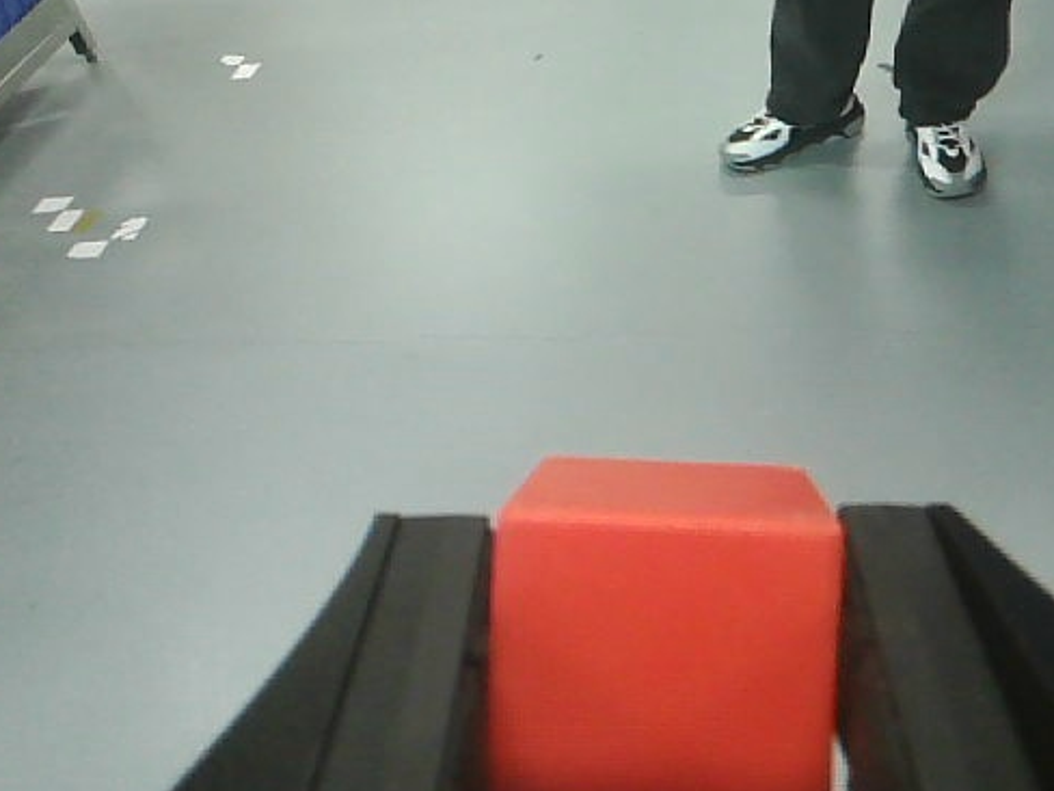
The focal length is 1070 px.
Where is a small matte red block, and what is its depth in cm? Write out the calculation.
Pixel: (664, 642)
Edge pixels: (492, 650), (835, 664)
Size in the image = √((835 − 492)² + (664 − 650)²) = 343 px
True size ≈ 3.3 cm
Distance = focal length × true size ÷ size in the image = 1070 × 3.3 ÷ 343 = 10.3 cm
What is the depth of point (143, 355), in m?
1.675
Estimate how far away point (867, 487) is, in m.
1.315
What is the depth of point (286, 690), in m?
0.090
